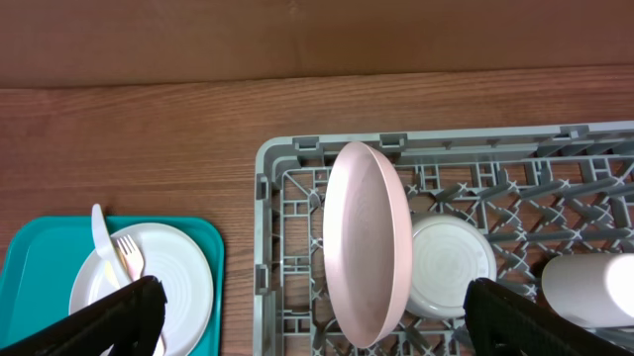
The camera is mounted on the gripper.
Quick sanity check: is the white bowl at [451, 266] closer than 550mm to the end effector tips?

yep

Q: how far are the fingertips from the white cup in millimeters? A rough figure will do.

The white cup lies roughly 327mm from the fingertips.

If the hand keeps moving straight where it points, how far until the fingertips are level with the pale pinkish-white plate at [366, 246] in millimeters? A rough figure will do.

The gripper's remaining advance to be level with the pale pinkish-white plate is 200mm.

The pale pinkish-white plate, relative to the gripper: left side or right side?

With the gripper as reference, the pale pinkish-white plate sits to the right.

